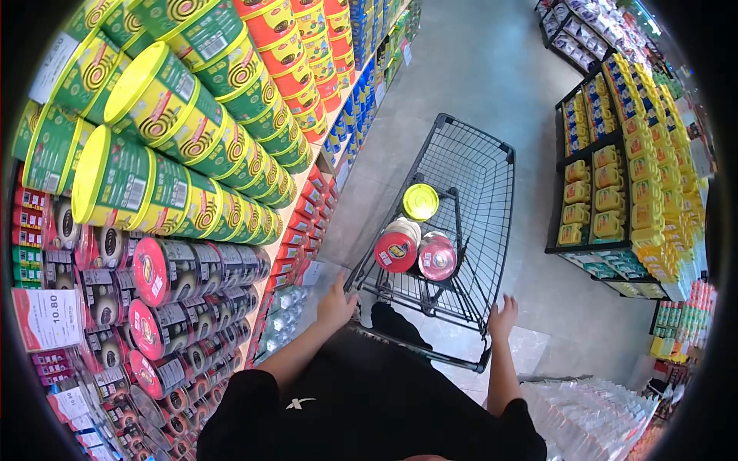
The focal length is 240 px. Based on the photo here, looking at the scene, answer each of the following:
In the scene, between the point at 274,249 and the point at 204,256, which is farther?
the point at 274,249

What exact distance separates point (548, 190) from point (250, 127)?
1.961 meters

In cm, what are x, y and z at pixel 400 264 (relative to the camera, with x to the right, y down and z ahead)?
(12.3, 10.8, 75.4)

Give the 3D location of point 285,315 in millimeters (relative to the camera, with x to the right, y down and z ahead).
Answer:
(-373, 405, 1043)

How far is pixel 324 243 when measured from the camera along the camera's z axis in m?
1.509

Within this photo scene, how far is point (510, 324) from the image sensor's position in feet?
1.589

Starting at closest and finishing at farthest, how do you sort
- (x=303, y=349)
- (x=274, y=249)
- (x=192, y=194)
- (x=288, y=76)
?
(x=192, y=194) → (x=303, y=349) → (x=288, y=76) → (x=274, y=249)

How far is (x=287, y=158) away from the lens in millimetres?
713

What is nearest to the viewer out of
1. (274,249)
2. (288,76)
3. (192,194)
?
(192,194)

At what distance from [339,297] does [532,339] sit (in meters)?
1.636

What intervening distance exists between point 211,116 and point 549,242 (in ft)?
6.445

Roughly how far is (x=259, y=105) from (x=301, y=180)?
0.409 meters

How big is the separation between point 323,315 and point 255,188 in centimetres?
36.5

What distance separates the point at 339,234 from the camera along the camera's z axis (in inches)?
60.19

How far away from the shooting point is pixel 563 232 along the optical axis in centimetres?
120.1

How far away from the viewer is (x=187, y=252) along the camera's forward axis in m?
0.380

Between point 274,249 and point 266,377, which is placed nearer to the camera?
point 266,377

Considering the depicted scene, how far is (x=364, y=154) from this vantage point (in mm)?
1527

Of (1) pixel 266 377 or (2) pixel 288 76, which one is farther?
(2) pixel 288 76

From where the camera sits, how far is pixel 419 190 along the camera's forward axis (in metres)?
0.886

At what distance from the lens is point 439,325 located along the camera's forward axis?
54.53 inches

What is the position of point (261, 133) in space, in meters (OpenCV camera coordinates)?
(-0.254, -0.244, 0.517)

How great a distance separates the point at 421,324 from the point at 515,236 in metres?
0.942
